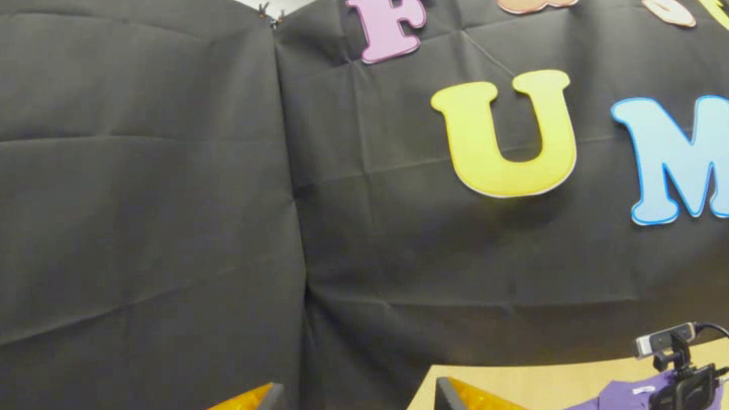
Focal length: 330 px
> Give me the depth of point <293, 272>.
106.1cm
> Tell me the distance from the viewpoint to point <189, 374>.
65.1cm
> Point <301, 86> — depth?
114.8cm
> Point <598, 277> is how far from the camera?
61.0cm
> Does point <303, 406> lie farther from the camera than point <552, 83>? (yes/no)
yes
> What distance is point <336, 87> from the camera at?
106.3cm
